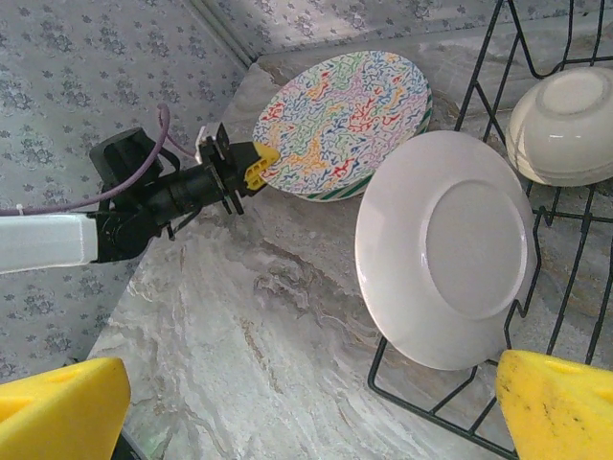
**Closer to the gripper's fingertips: the cream bowl located at column 558, row 131 or the white plate located at column 445, row 254?**
the white plate

**In the picture, is the dish rack located at column 543, row 215 further left or further right than the white plate located at column 445, row 254?**
right

**Which way does the cream bowl located at column 558, row 131 have to go in the picture to reach the dish rack located at column 543, row 215? Up or down?**
down

